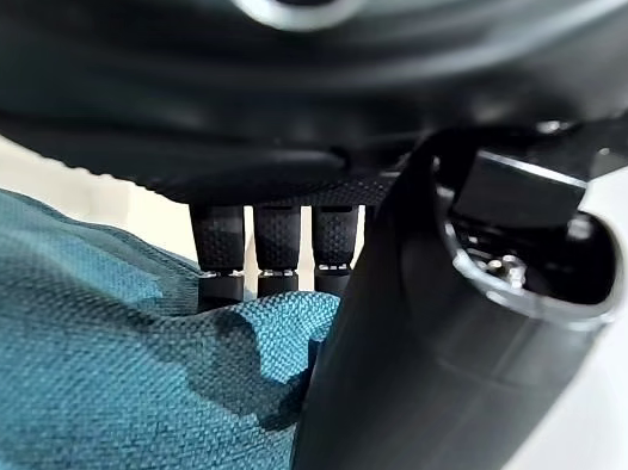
So how far away from us is the point at (313, 156) in this picture (mm)? Reply in plain English.
Answer:
69 mm from the camera.
Where along the depth axis is the point at (252, 1), counting from the camera (mm)? Reply in plain English.
Answer:
Looks like 49 mm.
please estimate depth for the point at (442, 419)
[mm] Reply in plain English.
Answer:
64 mm or so.
Of the point at (540, 53) and the point at (369, 266), which lies nearer to the camera? Reply in plain English.
Answer:
The point at (540, 53).
What is the distance between the camera and the point at (239, 164) (mm)? Reply in plain English.
Answer:
It's about 68 mm away.
Distance, the point at (540, 53) to the point at (503, 206) (mm)? Reply in plain English.
Answer:
That's roughly 23 mm.
How far is the point at (503, 206) from where the picture was taken (mm)? Reply in plain English.
Answer:
Depth: 62 mm.
